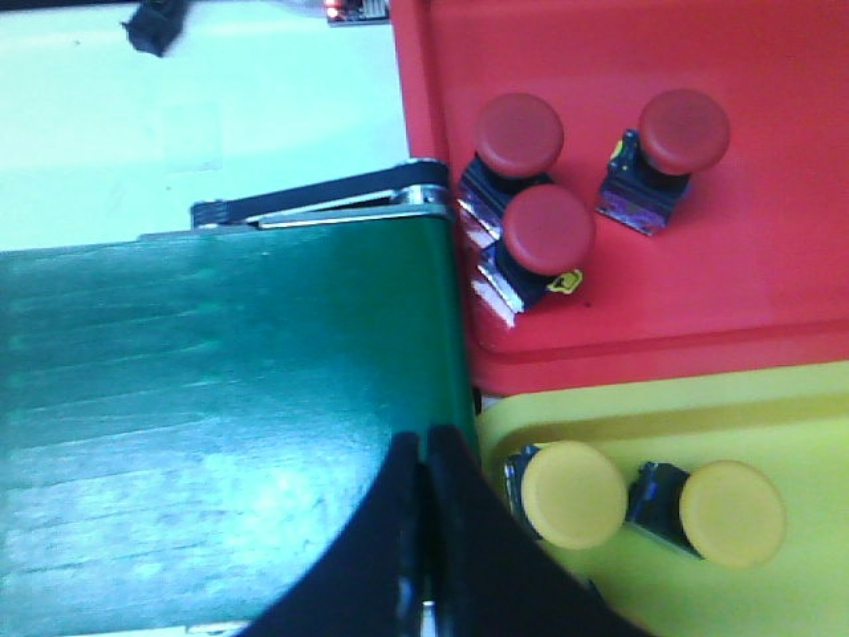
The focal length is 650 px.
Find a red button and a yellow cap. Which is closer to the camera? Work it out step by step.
Red button: at (685, 129), depth: about 27.8 cm
Yellow cap: at (573, 487), depth: about 23.8 cm
Compare the depths: 23.8 < 27.8
Answer: yellow cap
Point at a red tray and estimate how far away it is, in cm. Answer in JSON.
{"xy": [740, 285], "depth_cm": 34.1}
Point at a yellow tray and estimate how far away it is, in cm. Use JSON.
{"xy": [779, 418], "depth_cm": 31.7}
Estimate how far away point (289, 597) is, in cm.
6.8
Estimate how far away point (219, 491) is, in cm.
24.2
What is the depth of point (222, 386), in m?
0.252
